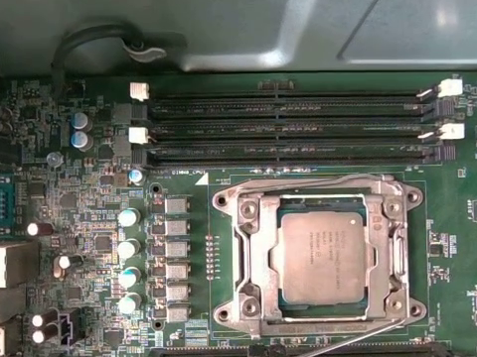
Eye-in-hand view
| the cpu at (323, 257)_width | 4.5 centimeters |
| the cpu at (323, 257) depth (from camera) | 18.4 centimeters |
